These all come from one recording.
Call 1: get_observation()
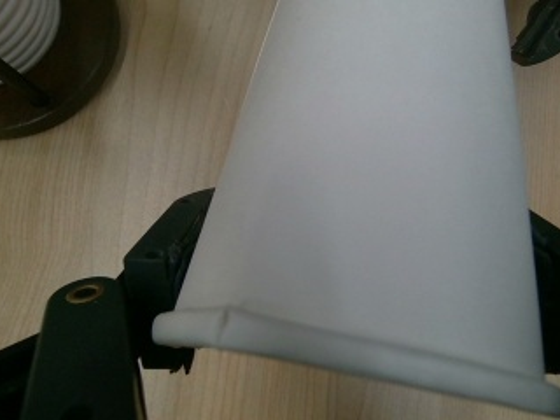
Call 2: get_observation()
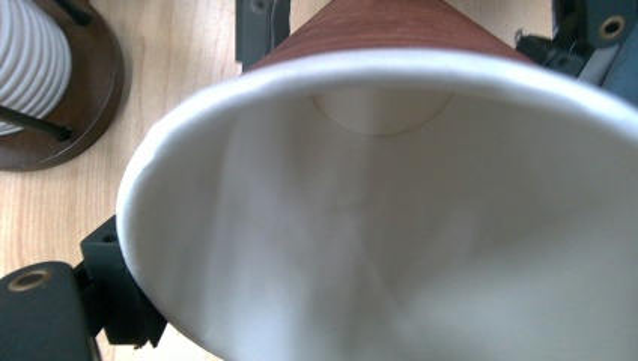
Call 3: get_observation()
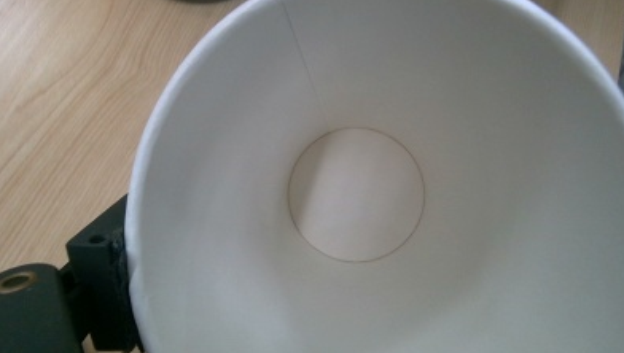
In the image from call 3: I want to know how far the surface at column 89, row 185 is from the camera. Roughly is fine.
7 inches.
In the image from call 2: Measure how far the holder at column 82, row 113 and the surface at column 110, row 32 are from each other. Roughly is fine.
2 inches.
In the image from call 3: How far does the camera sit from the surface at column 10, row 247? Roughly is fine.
7 inches.
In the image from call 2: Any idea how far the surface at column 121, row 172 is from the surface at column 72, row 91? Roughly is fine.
2 inches.
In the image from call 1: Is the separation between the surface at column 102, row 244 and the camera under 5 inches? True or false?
False.
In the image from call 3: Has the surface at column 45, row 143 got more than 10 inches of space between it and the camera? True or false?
False.
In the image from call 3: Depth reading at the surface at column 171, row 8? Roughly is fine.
9 inches.
